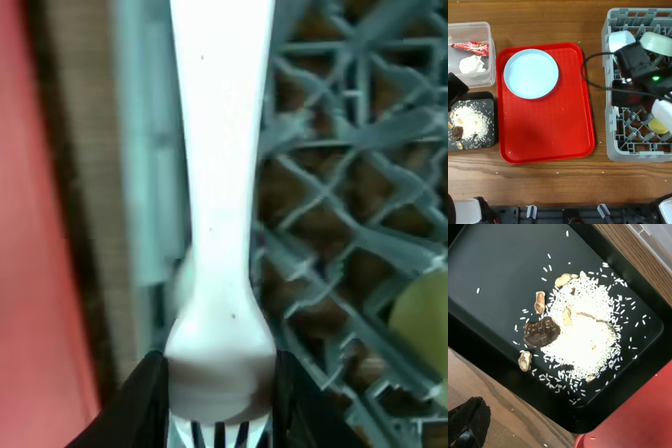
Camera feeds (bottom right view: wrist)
### Q: in the tool frame, how should the end effector translate to align with the black tray at [468, 280] (millimetres)?
133 mm left, 29 mm up

### How far does the black tray at [468, 280] lie from the point of view of this shot (millimetres)?
227 mm

